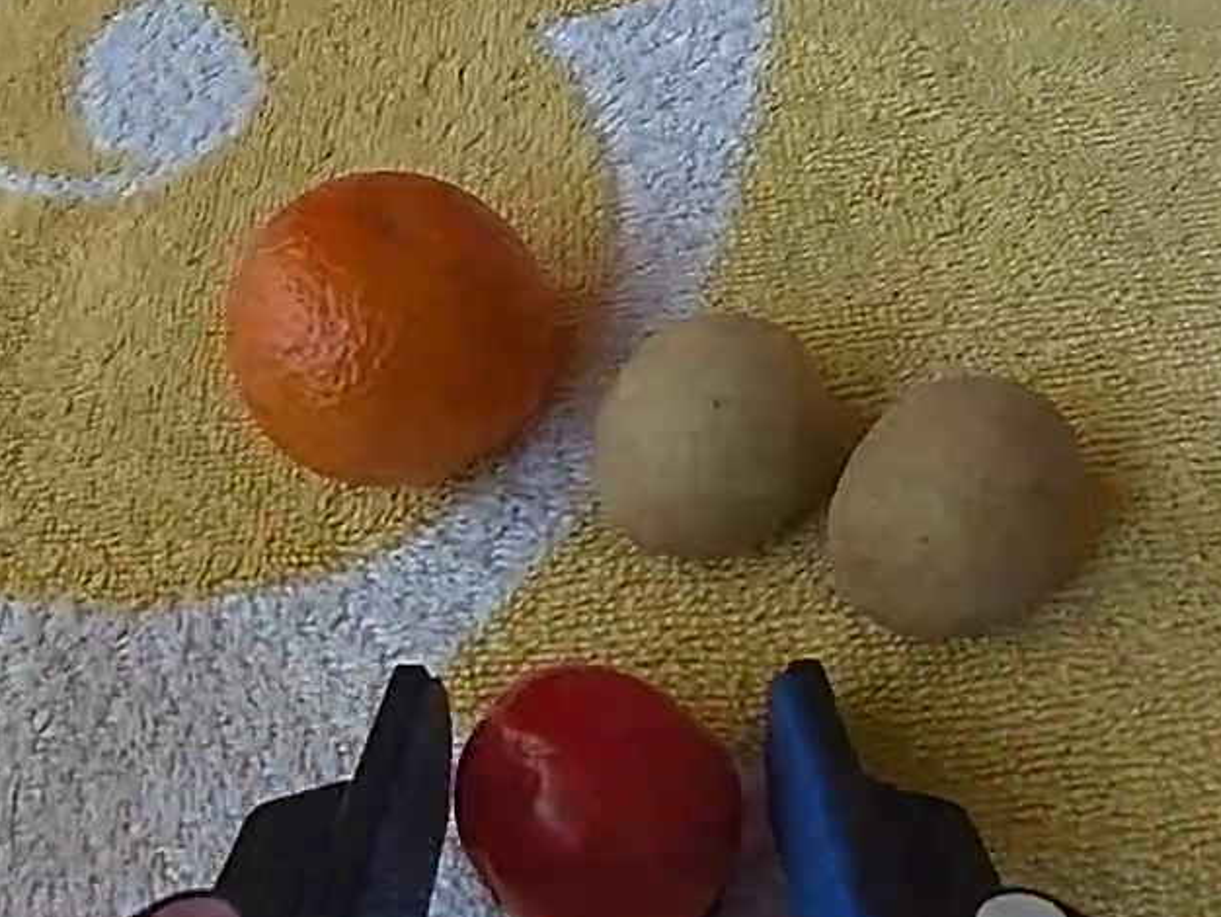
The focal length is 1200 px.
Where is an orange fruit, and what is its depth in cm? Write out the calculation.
Pixel: (394, 332)
Edges: (250, 411), (525, 247)
Apparent span = sqrt((525 - 250)^2 + (411 - 247)^2) = 320 px
True span ≈ 3.8 cm
Distance = focal length * true span / apparent span = 1200 * 3.8 / 320 = 14.2 cm
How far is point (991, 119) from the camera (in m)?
0.165
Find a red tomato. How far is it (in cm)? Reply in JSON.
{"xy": [599, 808], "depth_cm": 10.4}
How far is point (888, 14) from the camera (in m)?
0.181
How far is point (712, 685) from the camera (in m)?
0.130
